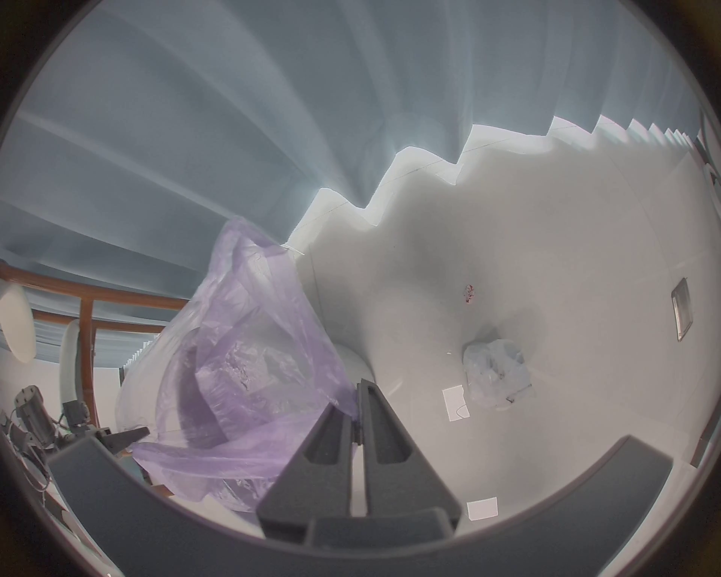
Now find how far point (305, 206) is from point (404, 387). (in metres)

0.425 m

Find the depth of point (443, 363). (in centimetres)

29.7 cm

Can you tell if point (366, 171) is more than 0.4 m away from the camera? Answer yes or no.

no

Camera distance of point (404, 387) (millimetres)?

313 mm

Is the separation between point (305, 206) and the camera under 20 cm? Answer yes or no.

no

